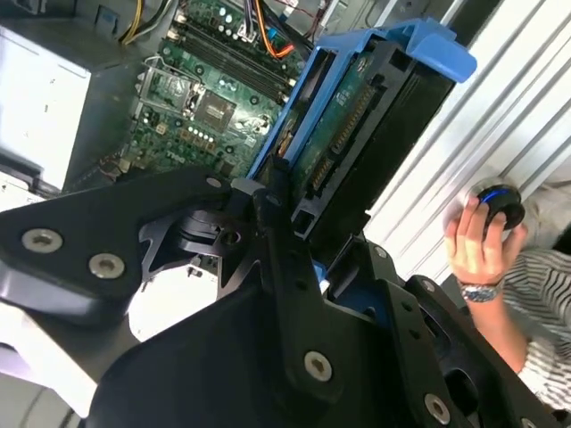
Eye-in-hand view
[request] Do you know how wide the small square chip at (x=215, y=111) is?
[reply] 4 cm.
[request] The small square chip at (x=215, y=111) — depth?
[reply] 45 cm.
